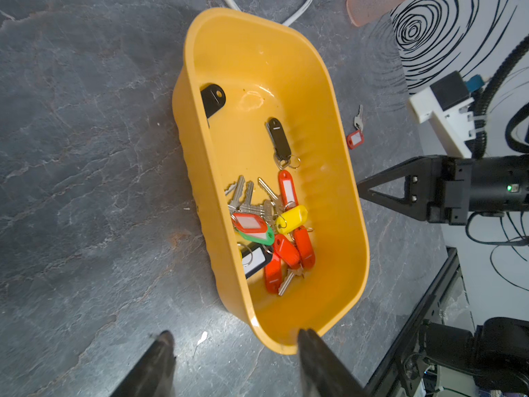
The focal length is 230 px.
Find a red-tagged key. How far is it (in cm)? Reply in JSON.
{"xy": [285, 250], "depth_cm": 25.0}
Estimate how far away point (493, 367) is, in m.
0.328
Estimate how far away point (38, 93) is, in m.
0.154
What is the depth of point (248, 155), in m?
0.245
